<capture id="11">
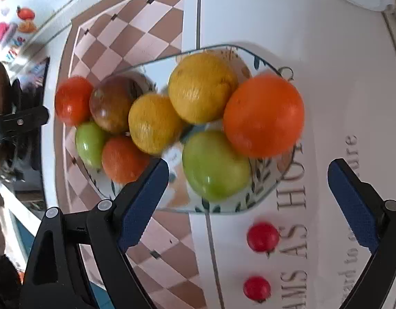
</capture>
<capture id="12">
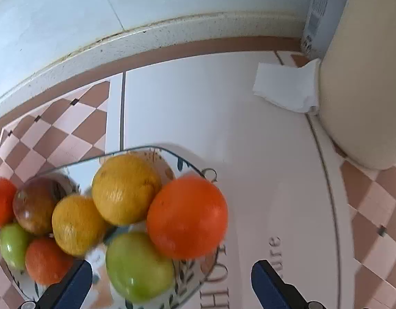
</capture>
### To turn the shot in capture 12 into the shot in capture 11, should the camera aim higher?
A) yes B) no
B

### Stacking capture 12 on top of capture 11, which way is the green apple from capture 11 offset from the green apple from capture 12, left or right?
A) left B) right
B

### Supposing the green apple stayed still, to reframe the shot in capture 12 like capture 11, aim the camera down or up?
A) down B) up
A

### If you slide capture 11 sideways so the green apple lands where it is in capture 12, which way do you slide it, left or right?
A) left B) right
A

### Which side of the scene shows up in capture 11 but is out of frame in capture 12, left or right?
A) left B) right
A

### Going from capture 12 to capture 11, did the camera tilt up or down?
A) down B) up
A

